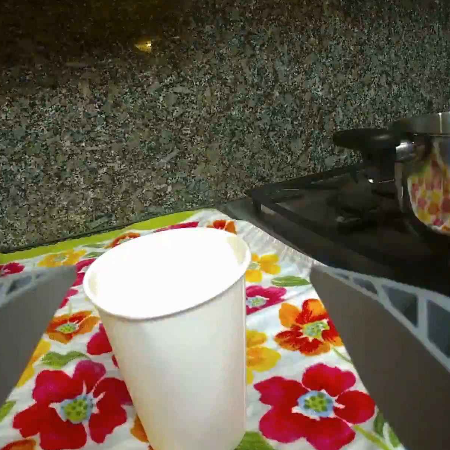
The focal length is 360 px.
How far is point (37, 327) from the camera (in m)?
0.09
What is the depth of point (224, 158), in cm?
66.2
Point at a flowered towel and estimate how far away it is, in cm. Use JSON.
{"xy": [313, 399], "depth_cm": 20.5}
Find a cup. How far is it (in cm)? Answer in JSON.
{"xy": [175, 338], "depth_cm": 14.5}
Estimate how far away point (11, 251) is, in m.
0.58
